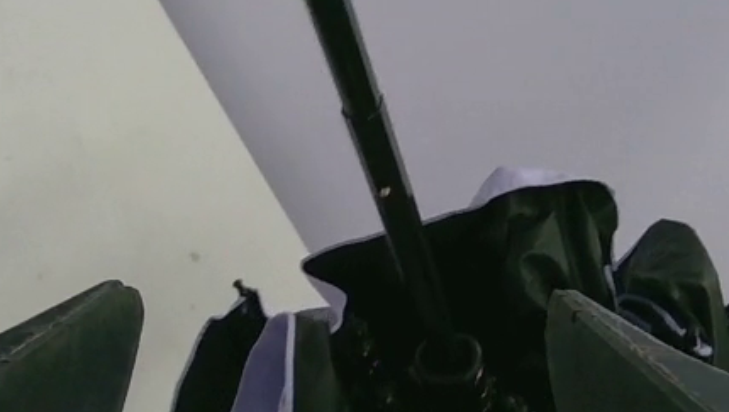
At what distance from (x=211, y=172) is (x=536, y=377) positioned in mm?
595

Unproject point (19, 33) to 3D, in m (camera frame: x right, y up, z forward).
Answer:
(-0.292, 0.146, 0.619)

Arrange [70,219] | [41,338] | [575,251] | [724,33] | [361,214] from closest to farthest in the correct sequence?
[41,338] → [575,251] → [70,219] → [724,33] → [361,214]

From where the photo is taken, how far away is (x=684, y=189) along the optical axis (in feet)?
2.50

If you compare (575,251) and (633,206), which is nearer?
(575,251)

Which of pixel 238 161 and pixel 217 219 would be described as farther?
pixel 238 161

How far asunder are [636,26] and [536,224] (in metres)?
0.57

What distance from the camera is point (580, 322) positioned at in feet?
0.41

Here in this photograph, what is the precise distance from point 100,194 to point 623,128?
51.7 cm

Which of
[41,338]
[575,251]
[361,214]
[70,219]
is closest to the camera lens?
[41,338]

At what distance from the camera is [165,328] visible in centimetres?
61.0

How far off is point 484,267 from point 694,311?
0.289 ft

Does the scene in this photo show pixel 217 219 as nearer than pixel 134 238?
No

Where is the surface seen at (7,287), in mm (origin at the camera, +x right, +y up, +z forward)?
(-247, -56, 503)

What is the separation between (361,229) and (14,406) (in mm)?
790

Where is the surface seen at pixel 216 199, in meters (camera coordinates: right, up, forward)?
(-0.151, 0.007, 0.750)

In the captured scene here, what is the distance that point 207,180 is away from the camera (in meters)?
0.75

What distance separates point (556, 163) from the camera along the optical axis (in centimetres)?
79.4

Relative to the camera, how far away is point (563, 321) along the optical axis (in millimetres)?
135

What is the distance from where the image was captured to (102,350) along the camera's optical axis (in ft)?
0.42

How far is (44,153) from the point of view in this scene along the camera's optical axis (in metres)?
0.58

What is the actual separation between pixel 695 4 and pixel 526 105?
0.19 meters

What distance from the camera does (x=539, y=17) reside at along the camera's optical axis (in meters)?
0.76
